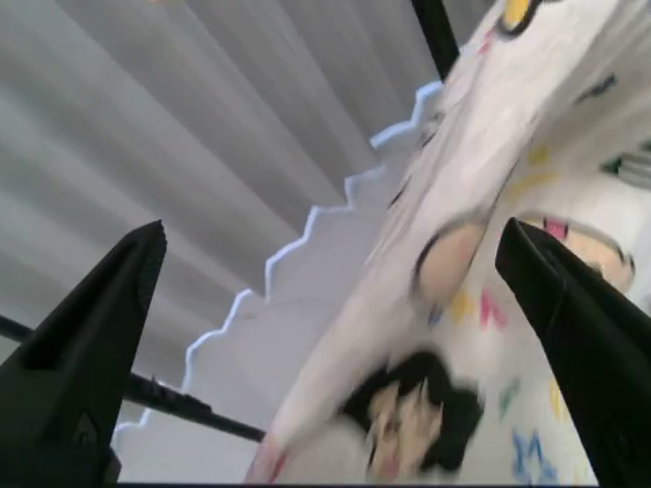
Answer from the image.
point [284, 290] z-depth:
1.5 meters.
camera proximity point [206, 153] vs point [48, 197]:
Point [48, 197].
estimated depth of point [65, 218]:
1.1 meters.
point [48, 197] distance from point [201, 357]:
0.7 meters.
